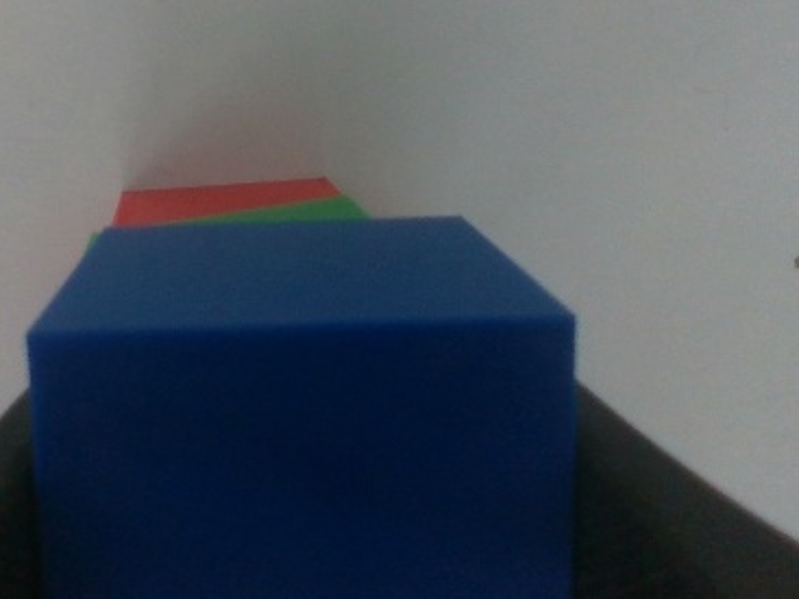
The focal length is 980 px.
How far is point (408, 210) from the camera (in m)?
0.245
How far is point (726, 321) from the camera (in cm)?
26.0
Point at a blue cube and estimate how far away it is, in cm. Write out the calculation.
Pixel: (303, 404)
Endpoints: (31, 408), (575, 408)
Size in pixels = 575 − 31 = 544 px
Physical size ≈ 5.5 cm
Depth = focal length × physical size / size in pixels = 980 × 5.5 / 544 = 9.9 cm
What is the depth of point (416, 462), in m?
0.096
